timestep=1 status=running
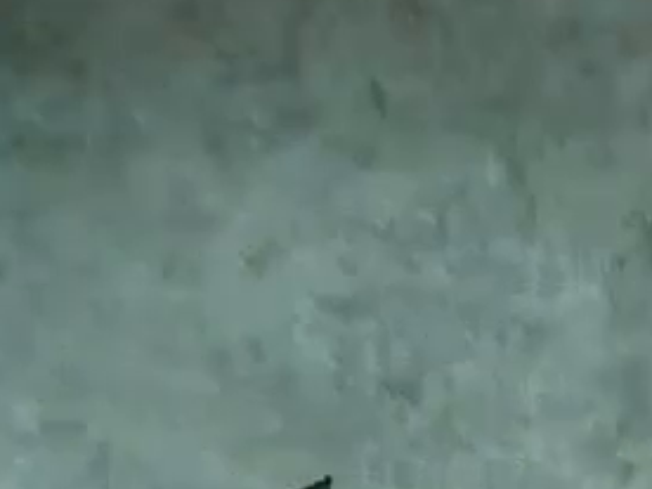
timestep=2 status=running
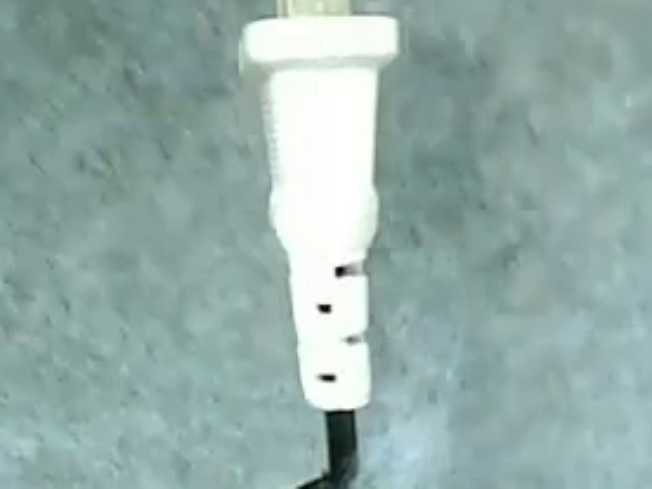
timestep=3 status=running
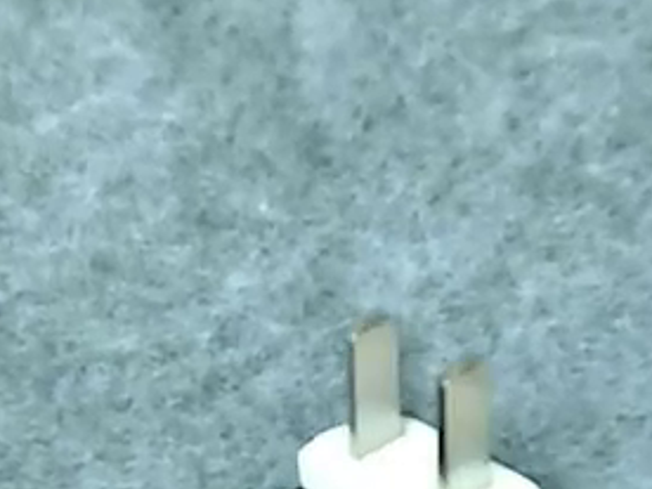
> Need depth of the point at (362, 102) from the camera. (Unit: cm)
10.6 cm
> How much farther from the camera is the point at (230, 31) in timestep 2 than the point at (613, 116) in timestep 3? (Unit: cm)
4.9 cm
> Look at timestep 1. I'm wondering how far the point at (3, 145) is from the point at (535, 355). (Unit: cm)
9.8 cm
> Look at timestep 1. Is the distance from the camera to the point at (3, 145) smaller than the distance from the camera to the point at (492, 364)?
No
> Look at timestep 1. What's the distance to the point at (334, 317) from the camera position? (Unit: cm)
16.4 cm
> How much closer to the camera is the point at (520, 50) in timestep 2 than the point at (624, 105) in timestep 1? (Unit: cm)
2.5 cm
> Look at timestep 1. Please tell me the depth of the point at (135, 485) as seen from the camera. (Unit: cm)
16.1 cm
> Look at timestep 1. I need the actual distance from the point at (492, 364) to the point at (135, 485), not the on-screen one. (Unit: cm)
5.7 cm
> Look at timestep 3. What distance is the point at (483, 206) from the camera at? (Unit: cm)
10.8 cm
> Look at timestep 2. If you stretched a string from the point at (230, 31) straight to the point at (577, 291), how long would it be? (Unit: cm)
6.0 cm
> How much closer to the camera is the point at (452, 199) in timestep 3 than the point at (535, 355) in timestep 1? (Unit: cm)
4.7 cm
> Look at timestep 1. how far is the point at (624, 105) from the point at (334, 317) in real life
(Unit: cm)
5.6 cm
